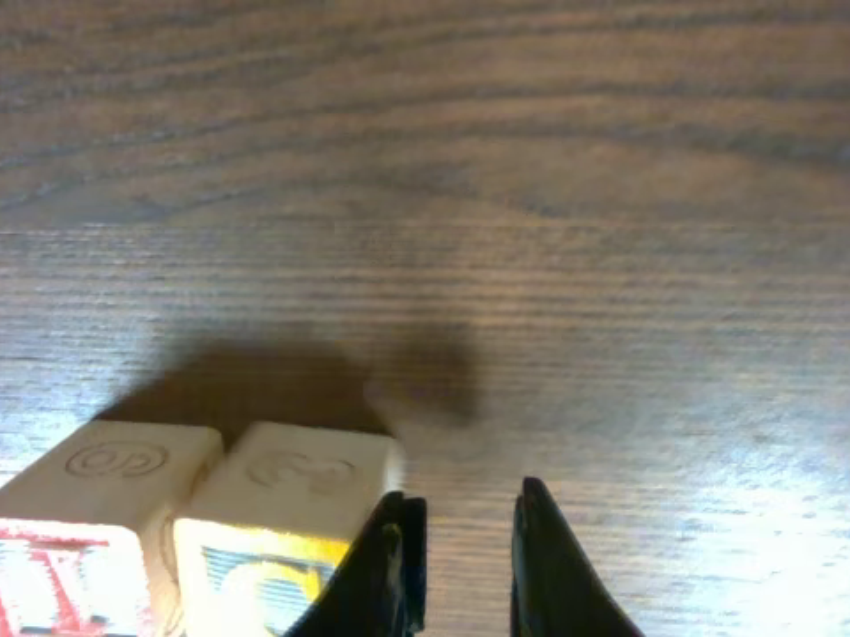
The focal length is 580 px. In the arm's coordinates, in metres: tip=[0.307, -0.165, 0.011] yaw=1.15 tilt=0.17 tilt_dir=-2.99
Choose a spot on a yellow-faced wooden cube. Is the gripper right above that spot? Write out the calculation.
Yellow-faced wooden cube: pixel (268, 524)
Where the gripper would land: (453, 456)
Offset right in the picture ≈ -0.027 m
Offset up in the picture ≈ 0.002 m
Picture right, in the arm's axes = (cos(yaw), sin(yaw)) = (cos(1.15), sin(1.15)) = (0.408, 0.913)
Picture up, in the arm's axes = (-sin(yaw), cos(yaw)) = (-0.913, 0.408)
Move = offset right × picture right + offset up × picture up = -0.027 × (0.408, 0.913) + 0.002 × (-0.913, 0.408) = (-0.013, -0.024) m
Goal = tip + move = (0.307, -0.165) + (-0.013, -0.024) = (0.294, -0.189) m
Distance to move = √((-0.013)² + (-0.024)²) = 0.027 m
Lined up (within 0.02 m)? 0.027 ≥ 0.02, so no
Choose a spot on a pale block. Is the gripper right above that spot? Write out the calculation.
Pale block: pixel (68, 533)
Where the gripper would land: (453, 456)
Offset right in the picture ≈ -0.059 m
Offset up in the picture ≈ 0.001 m
Picture right, in the arm's axes = (cos(yaw), sin(yaw)) = (cos(1.15), sin(1.15)) = (0.408, 0.913)
Picture up, in the arm's axes = (-sin(yaw), cos(yaw)) = (-0.913, 0.408)
Move = offset right × picture right + offset up × picture up = -0.059 × (0.408, 0.913) + 0.001 × (-0.913, 0.408) = (-0.025, -0.053) m
Goal = tip + move = (0.307, -0.165) + (-0.025, -0.053) = (0.282, -0.218) m
Distance to move = √((-0.025)² + (-0.053)²) = 0.059 m
Lined up (within 0.02 m)? 0.059 ≥ 0.02, so no
